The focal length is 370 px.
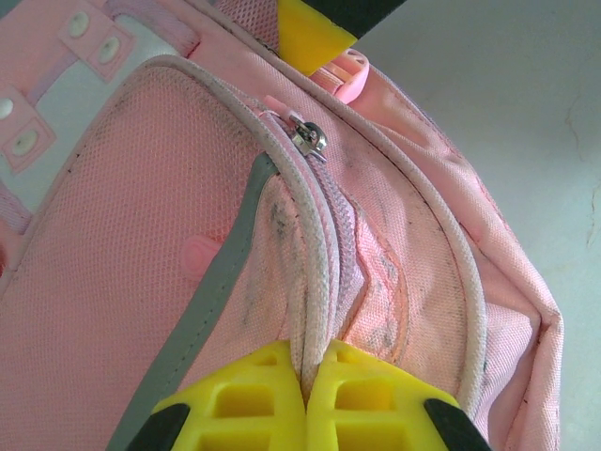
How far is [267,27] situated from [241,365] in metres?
0.13

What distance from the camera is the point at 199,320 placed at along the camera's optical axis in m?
0.11

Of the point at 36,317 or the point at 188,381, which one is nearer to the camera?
the point at 188,381

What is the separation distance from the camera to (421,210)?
0.404 feet

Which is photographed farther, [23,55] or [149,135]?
[23,55]

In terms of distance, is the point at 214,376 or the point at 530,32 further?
the point at 530,32

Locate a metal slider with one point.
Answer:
(308, 138)

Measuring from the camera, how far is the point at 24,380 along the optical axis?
15.3 cm

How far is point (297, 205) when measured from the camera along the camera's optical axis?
0.08 meters

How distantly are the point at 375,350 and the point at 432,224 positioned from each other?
46mm

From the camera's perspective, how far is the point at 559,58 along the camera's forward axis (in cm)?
25.7

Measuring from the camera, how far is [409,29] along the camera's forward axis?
0.28 m

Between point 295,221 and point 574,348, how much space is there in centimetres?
21.5

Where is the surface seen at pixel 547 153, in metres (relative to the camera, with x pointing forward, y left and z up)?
(0.241, -0.162, 0.046)

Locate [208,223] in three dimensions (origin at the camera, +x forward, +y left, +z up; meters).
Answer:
(0.117, 0.030, 0.000)

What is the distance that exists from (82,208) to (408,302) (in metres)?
0.12

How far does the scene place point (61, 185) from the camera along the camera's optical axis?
15.0 cm

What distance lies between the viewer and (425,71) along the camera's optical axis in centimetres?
27.0
